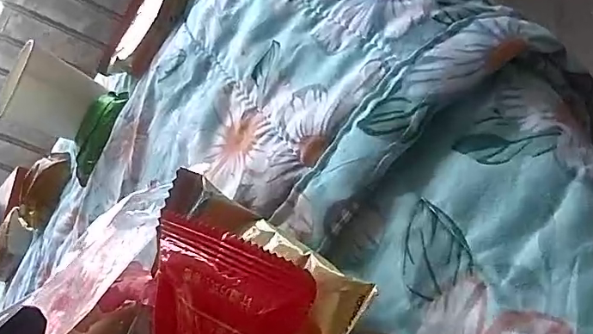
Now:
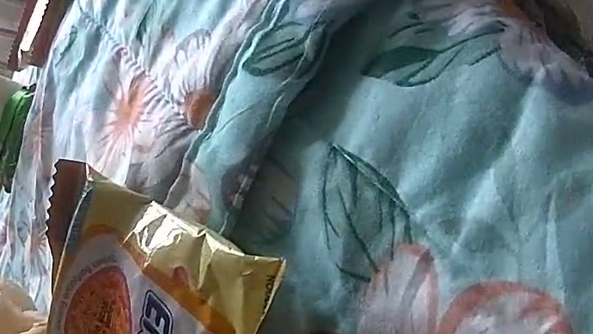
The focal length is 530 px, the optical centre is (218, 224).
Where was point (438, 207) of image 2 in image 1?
[494, 253]
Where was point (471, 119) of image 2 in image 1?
[527, 195]
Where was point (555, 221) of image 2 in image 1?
[577, 274]
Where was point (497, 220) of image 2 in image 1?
[536, 268]
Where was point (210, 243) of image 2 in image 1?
[312, 260]
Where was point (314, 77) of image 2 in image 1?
[414, 144]
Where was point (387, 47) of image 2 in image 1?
[472, 131]
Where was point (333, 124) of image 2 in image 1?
[423, 181]
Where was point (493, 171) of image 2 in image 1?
[538, 234]
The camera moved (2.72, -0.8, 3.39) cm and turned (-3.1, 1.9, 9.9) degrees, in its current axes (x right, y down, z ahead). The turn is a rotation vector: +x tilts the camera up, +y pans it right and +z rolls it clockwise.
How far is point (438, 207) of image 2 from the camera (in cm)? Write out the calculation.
Same point in image 1: (494, 253)
Lens distortion: too large to triangulate
Depth ≈ 9.6 cm
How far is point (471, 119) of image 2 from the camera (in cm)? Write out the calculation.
Same point in image 1: (527, 195)
Lens distortion: too large to triangulate
Depth ≈ 9.4 cm
